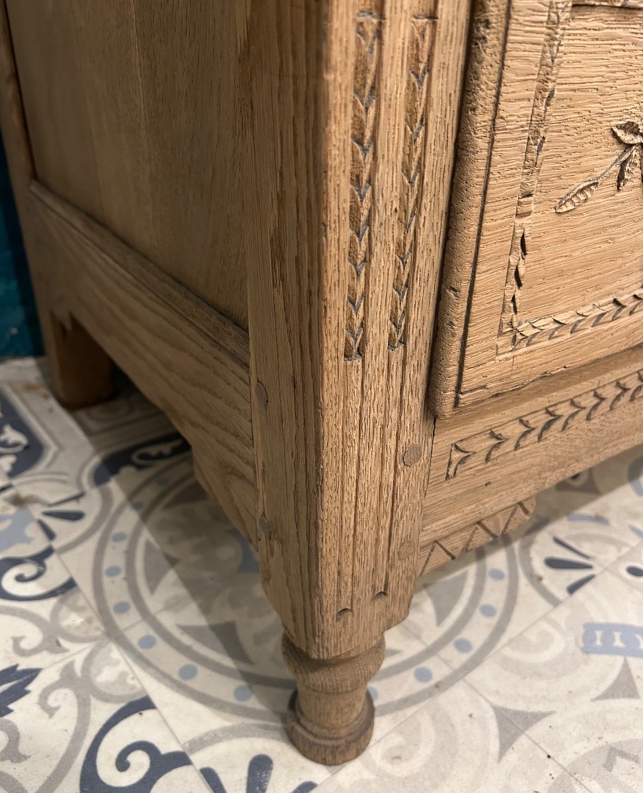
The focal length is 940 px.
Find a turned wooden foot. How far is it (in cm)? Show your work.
Location: (332, 703)
Endpoints: (325, 764), (338, 657)
Apparent size = √((338 - 325)² + (764 - 657)²) = 108 px
True size ≈ 9.0 cm
Depth = focal length × true size / apparent size = 940 × 9.0 / 108 = 78.3 cm
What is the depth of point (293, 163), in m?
0.569
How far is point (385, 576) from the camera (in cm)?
72.0
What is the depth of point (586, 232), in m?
0.672
